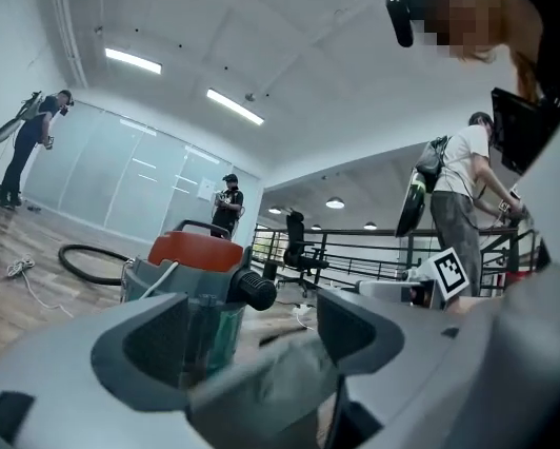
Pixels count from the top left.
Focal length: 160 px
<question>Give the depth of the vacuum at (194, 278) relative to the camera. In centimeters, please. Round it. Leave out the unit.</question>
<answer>25</answer>
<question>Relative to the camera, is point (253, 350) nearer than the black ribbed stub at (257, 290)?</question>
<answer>no</answer>
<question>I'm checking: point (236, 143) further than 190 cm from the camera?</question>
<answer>yes</answer>
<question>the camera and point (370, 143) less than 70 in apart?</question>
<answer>no</answer>
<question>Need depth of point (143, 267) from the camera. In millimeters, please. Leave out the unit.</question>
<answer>243</answer>
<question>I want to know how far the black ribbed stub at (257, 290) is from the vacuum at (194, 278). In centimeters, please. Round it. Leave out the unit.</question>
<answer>11</answer>
